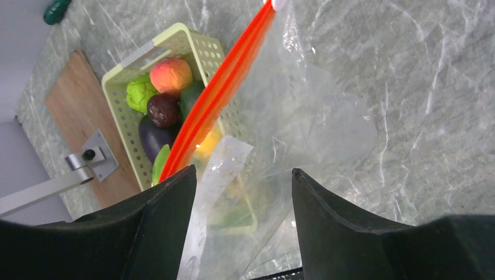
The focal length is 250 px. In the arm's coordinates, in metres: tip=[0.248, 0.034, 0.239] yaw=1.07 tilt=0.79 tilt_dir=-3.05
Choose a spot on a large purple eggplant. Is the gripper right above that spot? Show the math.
Large purple eggplant: pixel (155, 136)
Where the gripper would land: (331, 118)
Offset right in the picture: about -0.258 m
Offset up in the picture: about -0.041 m
Picture right, in the arm's axes = (cos(yaw), sin(yaw)) = (cos(1.07), sin(1.07)) = (0.480, 0.877)
Picture up, in the arm's axes = (-sin(yaw), cos(yaw)) = (-0.877, 0.480)
Move = offset right * picture right + offset up * picture up = -0.258 * (0.480, 0.877) + (-0.041) * (-0.877, 0.480) = (-0.088, -0.246) m
Target = tip + move = (0.248, 0.034) + (-0.088, -0.246) = (0.160, -0.212) m
Distance to move = sqrt((-0.088)^2 + (-0.246)^2) = 0.261 m
Lined up (within 0.02 m)? 0.261 >= 0.02, so no
